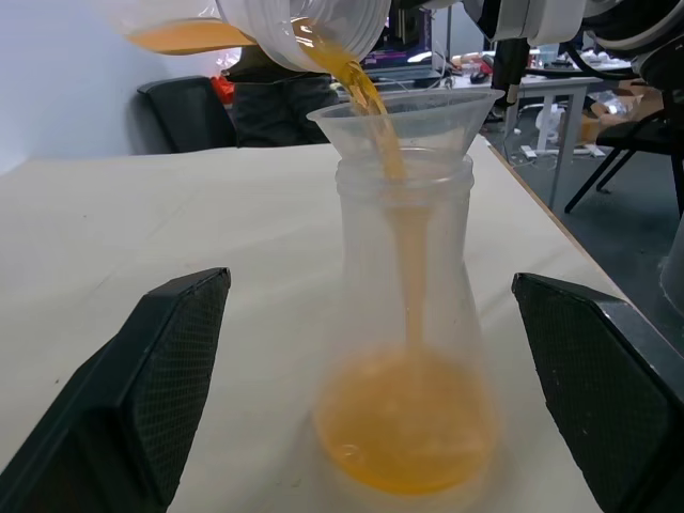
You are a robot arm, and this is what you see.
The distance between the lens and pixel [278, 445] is 20 cm.
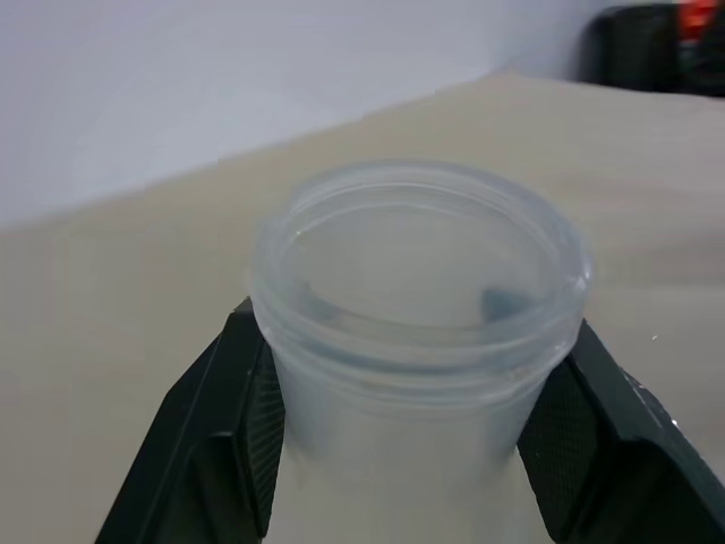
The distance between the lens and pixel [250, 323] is 7 cm.
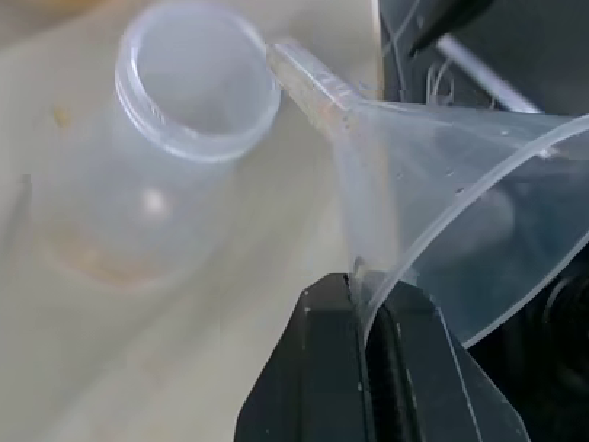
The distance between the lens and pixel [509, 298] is 12 cm.
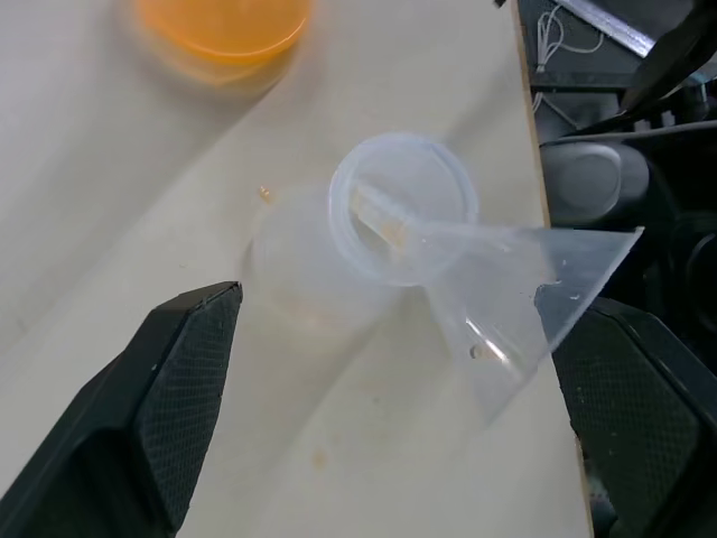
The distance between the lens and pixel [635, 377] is 7 cm.
